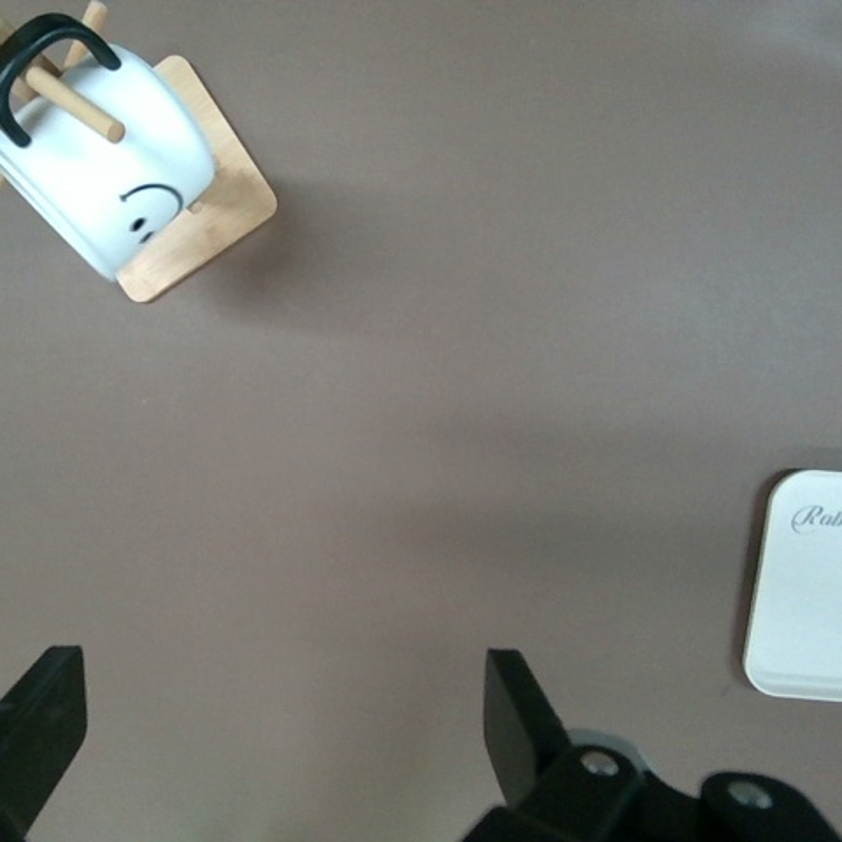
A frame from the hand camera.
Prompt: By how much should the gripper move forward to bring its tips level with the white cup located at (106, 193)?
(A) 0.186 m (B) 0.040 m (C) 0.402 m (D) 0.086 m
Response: (A) 0.186 m

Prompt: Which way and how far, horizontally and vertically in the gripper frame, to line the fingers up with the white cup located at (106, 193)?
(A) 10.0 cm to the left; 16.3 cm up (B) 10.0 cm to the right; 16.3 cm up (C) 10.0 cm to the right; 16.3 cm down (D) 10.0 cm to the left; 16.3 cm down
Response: (A) 10.0 cm to the left; 16.3 cm up

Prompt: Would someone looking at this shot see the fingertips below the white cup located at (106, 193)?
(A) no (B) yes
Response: (B) yes

